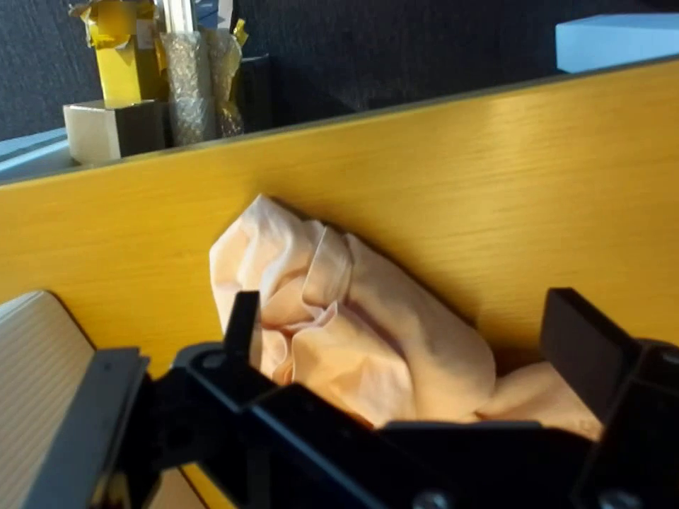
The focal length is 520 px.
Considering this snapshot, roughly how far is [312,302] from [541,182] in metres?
0.156

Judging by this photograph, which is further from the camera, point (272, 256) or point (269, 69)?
point (269, 69)

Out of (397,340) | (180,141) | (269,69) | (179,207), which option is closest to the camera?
(397,340)

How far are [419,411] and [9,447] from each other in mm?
253

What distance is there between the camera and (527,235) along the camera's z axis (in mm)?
334

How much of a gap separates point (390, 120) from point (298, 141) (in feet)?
0.195

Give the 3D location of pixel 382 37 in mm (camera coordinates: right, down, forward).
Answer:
(84, -434, 1042)

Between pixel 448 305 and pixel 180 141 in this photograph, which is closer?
pixel 448 305

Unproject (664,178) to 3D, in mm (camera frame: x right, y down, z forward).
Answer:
(187, -44, 311)

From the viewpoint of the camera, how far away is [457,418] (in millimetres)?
303

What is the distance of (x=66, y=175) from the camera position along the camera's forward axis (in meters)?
0.362

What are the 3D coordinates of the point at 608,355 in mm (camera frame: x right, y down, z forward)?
(66, 25, 131)

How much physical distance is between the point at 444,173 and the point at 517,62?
82.3 centimetres

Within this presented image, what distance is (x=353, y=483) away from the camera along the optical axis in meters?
0.073

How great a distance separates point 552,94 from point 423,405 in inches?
7.52

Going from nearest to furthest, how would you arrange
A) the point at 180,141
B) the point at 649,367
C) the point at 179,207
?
the point at 649,367
the point at 179,207
the point at 180,141

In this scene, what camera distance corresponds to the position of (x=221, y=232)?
361 millimetres

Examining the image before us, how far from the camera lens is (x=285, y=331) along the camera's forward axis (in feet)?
0.967

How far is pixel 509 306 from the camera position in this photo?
1.162 feet

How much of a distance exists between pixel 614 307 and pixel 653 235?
2.05 inches

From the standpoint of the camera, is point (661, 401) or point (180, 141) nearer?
point (661, 401)

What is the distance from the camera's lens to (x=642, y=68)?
29.0 cm

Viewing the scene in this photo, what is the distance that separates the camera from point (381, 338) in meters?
0.294
